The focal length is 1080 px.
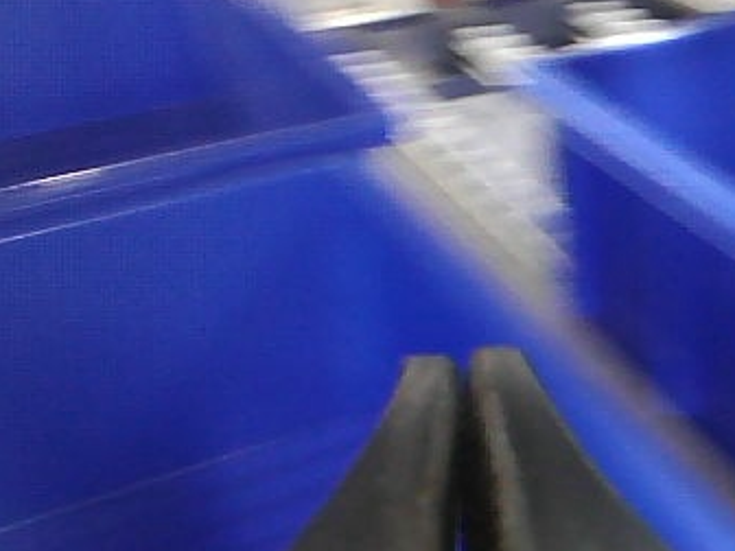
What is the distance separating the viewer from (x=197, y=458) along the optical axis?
594 millimetres

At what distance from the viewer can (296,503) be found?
562mm

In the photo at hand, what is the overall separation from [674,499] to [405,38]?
842 millimetres

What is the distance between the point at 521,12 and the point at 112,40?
1.457ft

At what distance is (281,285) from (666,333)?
0.212 m

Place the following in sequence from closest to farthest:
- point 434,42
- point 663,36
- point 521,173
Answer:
point 663,36, point 521,173, point 434,42

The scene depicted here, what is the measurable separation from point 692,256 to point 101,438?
1.015ft

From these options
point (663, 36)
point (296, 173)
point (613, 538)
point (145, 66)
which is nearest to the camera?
point (613, 538)

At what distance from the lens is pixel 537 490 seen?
8.9 centimetres

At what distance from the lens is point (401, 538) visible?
84 mm

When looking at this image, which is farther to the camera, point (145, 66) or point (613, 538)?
point (145, 66)

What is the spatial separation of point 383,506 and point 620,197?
51.3 cm

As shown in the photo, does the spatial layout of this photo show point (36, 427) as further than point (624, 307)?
No

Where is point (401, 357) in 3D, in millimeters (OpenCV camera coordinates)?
(18, 41, 558)

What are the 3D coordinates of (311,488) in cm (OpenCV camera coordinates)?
(-2.7, 10.7, 56.8)

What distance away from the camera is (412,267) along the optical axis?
20.42 inches

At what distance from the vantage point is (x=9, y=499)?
0.569 metres

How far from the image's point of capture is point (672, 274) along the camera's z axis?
1.832 feet

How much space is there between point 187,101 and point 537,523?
3.085ft

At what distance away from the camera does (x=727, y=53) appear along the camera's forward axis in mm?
637

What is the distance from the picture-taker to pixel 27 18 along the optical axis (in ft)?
2.993

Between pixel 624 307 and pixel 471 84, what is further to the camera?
pixel 471 84

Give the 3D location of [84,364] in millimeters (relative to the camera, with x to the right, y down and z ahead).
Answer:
(-135, 41, 545)
